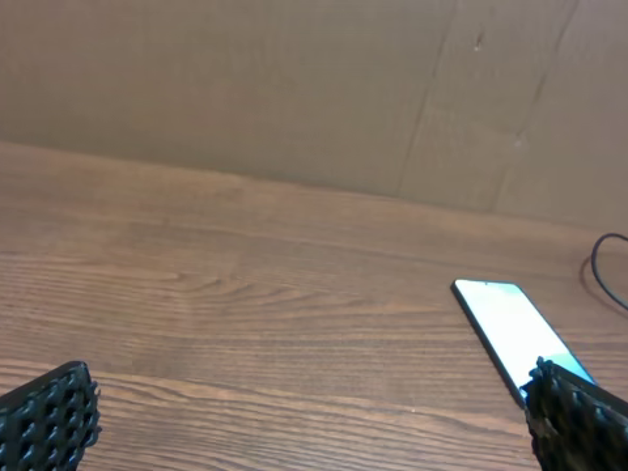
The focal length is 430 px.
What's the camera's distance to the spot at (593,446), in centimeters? 7.7
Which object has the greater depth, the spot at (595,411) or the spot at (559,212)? spot at (559,212)
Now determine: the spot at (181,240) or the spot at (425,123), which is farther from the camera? spot at (425,123)
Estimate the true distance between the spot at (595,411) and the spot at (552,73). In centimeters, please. 58.6
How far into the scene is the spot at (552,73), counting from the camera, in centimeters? 54.7
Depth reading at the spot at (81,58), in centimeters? 54.4
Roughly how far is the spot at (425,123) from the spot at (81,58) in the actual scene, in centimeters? 46.4
